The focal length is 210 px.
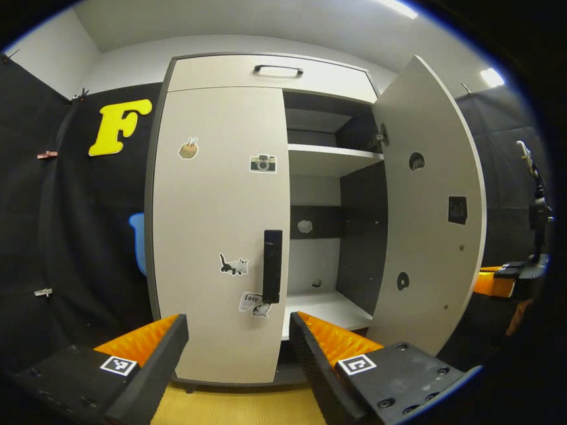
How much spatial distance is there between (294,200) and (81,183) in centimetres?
85.9

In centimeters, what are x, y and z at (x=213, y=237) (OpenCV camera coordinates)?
(-12.1, 5.1, 35.0)

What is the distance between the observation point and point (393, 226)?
0.421m

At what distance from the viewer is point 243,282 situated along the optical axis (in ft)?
1.173

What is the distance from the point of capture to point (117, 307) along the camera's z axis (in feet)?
1.959

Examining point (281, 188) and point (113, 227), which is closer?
point (281, 188)

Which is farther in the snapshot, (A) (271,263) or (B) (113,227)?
(B) (113,227)

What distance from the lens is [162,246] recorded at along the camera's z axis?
32.9 cm

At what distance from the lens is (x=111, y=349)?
0.058 metres

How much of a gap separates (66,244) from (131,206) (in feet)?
1.288

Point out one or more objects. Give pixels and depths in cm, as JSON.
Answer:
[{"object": "pale double-door shoe cabinet", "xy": [272, 71], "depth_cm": 39.0}, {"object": "black vertical handle", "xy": [272, 265], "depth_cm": 33.4}]

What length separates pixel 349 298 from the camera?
613 mm

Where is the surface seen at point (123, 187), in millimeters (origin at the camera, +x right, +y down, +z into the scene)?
(-597, -118, 622)

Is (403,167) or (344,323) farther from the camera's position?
(344,323)

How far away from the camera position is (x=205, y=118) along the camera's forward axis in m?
0.354

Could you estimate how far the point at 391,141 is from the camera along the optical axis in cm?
40.0

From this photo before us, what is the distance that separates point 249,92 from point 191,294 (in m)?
0.480

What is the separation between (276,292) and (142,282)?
63.7cm
